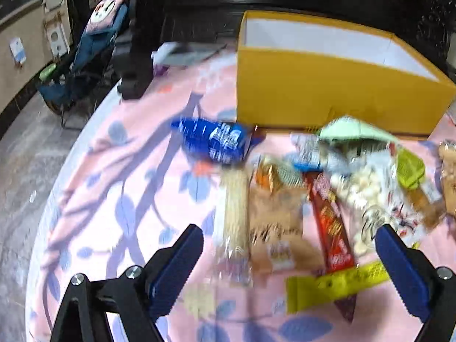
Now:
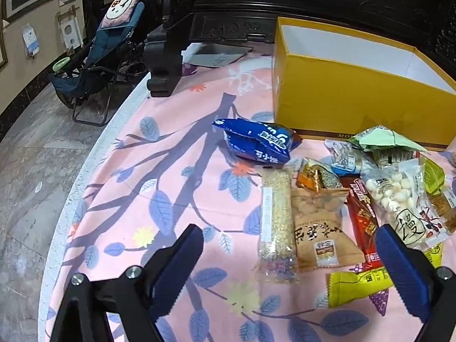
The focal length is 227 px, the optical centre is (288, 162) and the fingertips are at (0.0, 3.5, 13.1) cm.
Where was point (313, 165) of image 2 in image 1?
[267, 163]
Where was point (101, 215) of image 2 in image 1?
[72, 221]
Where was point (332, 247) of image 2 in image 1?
[287, 249]
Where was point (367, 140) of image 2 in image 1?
[329, 132]
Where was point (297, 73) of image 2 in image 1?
[255, 67]
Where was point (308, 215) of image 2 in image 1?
[263, 215]
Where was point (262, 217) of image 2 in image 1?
[215, 219]
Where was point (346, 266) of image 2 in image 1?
[304, 269]
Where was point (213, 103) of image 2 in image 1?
[179, 104]
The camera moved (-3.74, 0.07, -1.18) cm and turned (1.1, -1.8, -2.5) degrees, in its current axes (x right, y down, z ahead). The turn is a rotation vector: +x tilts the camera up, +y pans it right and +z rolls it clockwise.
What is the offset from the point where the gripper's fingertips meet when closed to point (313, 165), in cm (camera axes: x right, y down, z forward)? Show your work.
Same point in image 1: (267, 163)
Lens distortion: small
Corrected for the turn = (267, 163) rotated by (-1.1, 1.8, 2.5) degrees = (274, 167)
Shift in x = 274 − 313 = -39 px
Pixels from centre = 274 − 288 = -14 px
Depth = (focal length × move right − pixels from centre × move ahead) / shift = (227 × (-3.74) − (-14) × (-1.18)) / (-39) = (-848.98 − 16.52) / (-39) = -865.5 / (-39) = 22.2 cm
Right of the camera = (x − centre x) × depth / focal length = (313 − 288) × 22.2 / 227 = 2.4 cm
Down from the camera = (y − centre y) × depth / focal length = (165 − 162) × 22.2 / 227 = 0.3 cm
From the fingertips = (right, down, depth) − fingertips = (2.4, 0.3, 22.2) − (0.0, 3.5, 13.1) = (2.4, -3.2, 9.1) cm
Between the fingers? no
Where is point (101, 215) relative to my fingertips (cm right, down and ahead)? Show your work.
Same point in image 1: (72, 221)
Lens distortion: too large to triangulate
Estimated depth ≈ 18.1 cm
Right of the camera ≈ -20.6 cm
Down from the camera ≈ 5.9 cm
From the fingertips = (right, down, depth) − fingertips = (-20.6, 5.9, 18.1) − (0.0, 3.5, 13.1) = (-20.6, 2.4, 5.0) cm
Between the fingers? no
